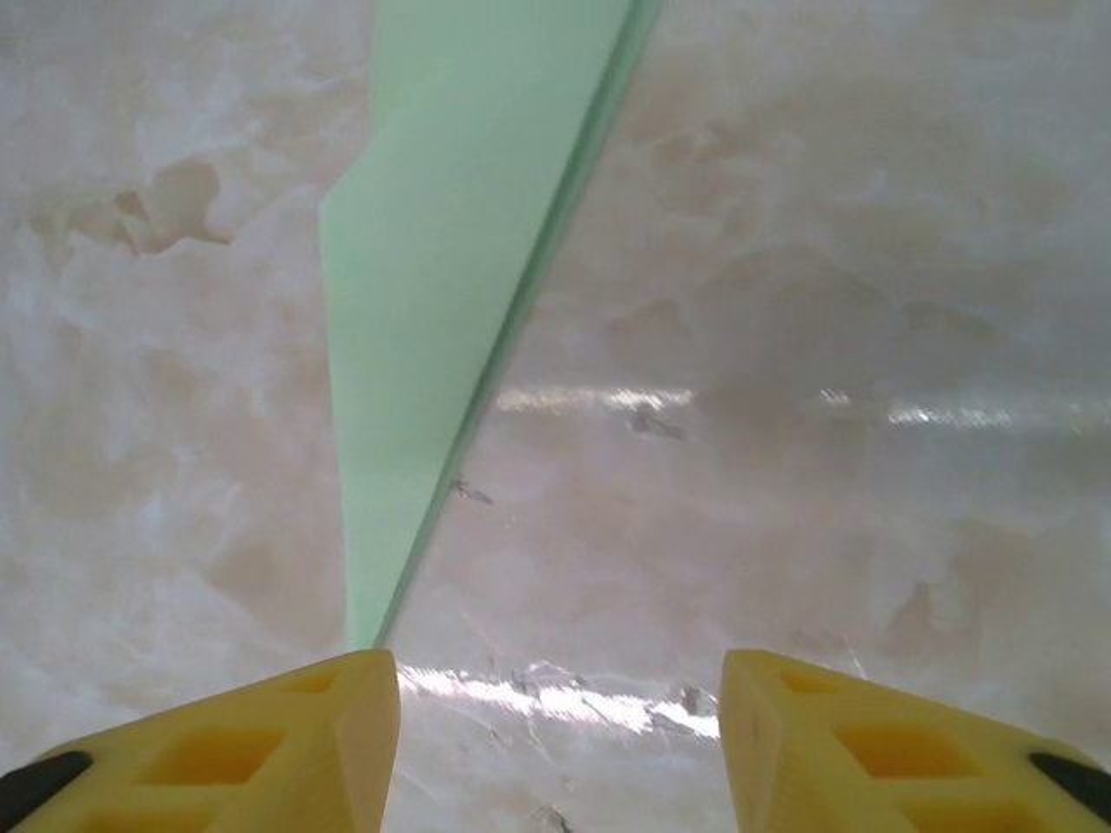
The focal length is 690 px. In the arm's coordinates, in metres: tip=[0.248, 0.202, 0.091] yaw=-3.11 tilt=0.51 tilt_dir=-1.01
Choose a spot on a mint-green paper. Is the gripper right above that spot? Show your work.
Mint-green paper: pixel (495, 94)
Spot straight below the gripper: (647, 556)
Offset right in the image: about -0.040 m
Offset up in the image: about 0.121 m
Image right, in the arm's axes = (cos(yaw), sin(yaw)) = (cos(-3.11), sin(-3.11)) = (-1.000, -0.032)
Image up, in the arm's axes = (-sin(yaw), cos(yaw)) = (0.032, -1.000)
Move = offset right * image right + offset up * image up = -0.040 * (-1.000, -0.032) + 0.121 * (0.032, -1.000) = (0.044, -0.120) m
Target = tip + move = (0.248, 0.202) + (0.044, -0.120) = (0.292, 0.082) m
Length of the move = sqrt(0.044^2 + (-0.120)^2) = 0.128 m
Lined up (within 0.02 m)? 0.128 >= 0.02, so no
